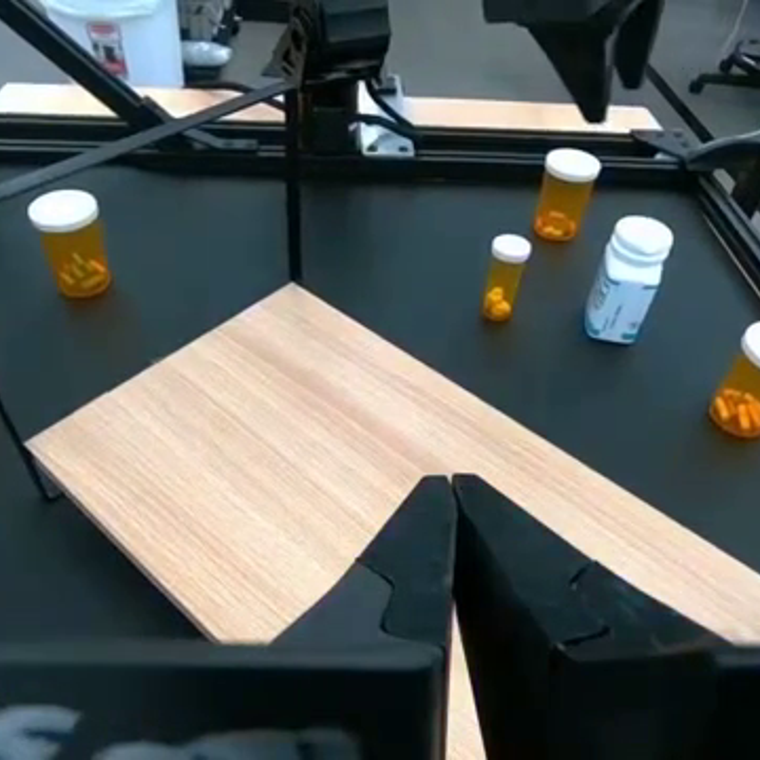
To pan the camera from the small amber bottle located at [511, 250] toward the newly placed bottle located at [642, 235], which way should it not turn, left or right? Answer: Left.
Poking the small amber bottle located at [511, 250] so it moves toward the image's vertical centre line: left or right side? Answer: Right.
Is the newly placed bottle located at [642, 235] lost if only the left half of the frame is kept? Answer: Yes.
